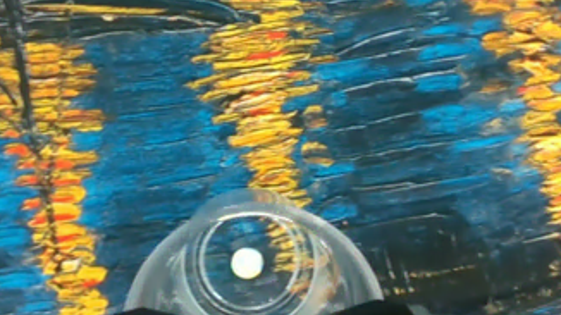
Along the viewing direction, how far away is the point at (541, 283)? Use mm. roughly 408 mm
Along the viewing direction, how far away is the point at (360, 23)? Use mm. roughly 395 mm
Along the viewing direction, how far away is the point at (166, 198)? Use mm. roughly 396 mm
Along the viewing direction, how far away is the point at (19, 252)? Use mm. roughly 393 mm
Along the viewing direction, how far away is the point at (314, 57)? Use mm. roughly 395 mm
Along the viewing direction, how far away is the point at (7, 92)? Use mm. roughly 387 mm
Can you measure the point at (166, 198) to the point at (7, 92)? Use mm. roughly 96 mm
